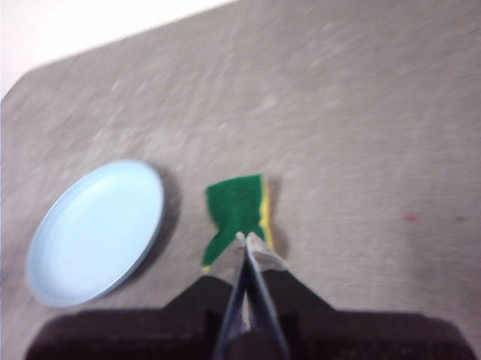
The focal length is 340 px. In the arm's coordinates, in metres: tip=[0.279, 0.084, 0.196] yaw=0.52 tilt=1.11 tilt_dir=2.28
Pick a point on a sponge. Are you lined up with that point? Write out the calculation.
Sponge: at (236, 214)
Spot straight below the gripper: (328, 355)
Gap right in the image ≈ -0.067 m
Gap up in the image ≈ 0.126 m
Image right, in the arm's axes = (cos(yaw), sin(yaw)) = (cos(0.52), sin(0.52)) = (0.868, 0.497)
Image up, in the arm's axes = (-sin(yaw), cos(yaw)) = (-0.497, 0.868)
Move = gap right × image right + gap up × image up = -0.067 × (0.868, 0.497) + 0.126 × (-0.497, 0.868) = (-0.121, 0.076) m
Goal = tip + move = (0.279, 0.084) + (-0.121, 0.076) = (0.158, 0.160) m
Distance to move = √((-0.121)² + 0.076²) = 0.143 m
Lined up (within 0.02 m)? 0.143 ≥ 0.02, so no
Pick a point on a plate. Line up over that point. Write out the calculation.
Plate: at (98, 228)
Spot straight below the gripper: (328, 355)
Gap right in the image ≈ -0.277 m
Gap up in the image ≈ 0.172 m
Image right, in the arm's axes = (cos(yaw), sin(yaw)) = (cos(0.52), sin(0.52)) = (0.868, 0.497)
Image up, in the arm's axes = (-sin(yaw), cos(yaw)) = (-0.497, 0.868)
Move = gap right × image right + gap up × image up = -0.277 × (0.868, 0.497) + 0.172 × (-0.497, 0.868) = (-0.326, 0.012) m
Goal = tip + move = (0.279, 0.084) + (-0.326, 0.012) = (-0.047, 0.096) m
Distance to move = √((-0.326)² + 0.012²) = 0.326 m
Lined up before moving (within 0.02 m)? 0.326 ≥ 0.02, so no
